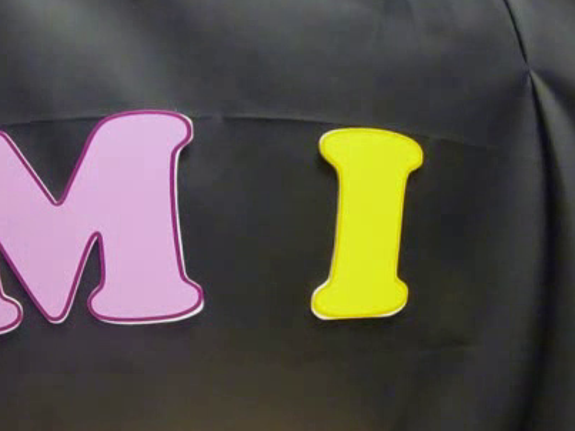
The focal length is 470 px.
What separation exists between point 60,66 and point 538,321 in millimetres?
874

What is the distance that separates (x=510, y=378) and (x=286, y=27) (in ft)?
2.406

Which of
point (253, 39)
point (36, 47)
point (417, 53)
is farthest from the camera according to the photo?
point (417, 53)

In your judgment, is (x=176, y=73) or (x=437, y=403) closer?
(x=176, y=73)

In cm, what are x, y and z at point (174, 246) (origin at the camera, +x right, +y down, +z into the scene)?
(-14.0, 4.2, 56.0)

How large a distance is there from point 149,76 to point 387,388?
0.628 m

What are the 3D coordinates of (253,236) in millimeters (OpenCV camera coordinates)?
(-44, 30, 592)

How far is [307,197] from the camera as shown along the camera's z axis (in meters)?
0.611

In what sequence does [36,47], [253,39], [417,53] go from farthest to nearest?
1. [417,53]
2. [253,39]
3. [36,47]

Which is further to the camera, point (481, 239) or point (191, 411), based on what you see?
point (481, 239)

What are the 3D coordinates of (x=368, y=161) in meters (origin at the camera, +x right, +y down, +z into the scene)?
(0.114, -0.087, 0.633)

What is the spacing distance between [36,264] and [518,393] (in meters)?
0.836

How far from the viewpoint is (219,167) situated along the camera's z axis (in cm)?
57.1

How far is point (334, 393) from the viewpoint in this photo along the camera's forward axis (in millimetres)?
659

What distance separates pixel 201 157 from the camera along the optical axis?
56.3cm

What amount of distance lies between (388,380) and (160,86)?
592 mm

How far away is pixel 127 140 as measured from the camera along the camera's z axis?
0.532m

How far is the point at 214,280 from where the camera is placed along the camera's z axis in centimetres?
58.0

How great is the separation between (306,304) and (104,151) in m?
0.350

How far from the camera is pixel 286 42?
592 mm

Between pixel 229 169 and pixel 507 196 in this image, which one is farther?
pixel 507 196

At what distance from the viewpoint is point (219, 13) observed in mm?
563

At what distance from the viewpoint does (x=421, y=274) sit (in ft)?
2.240
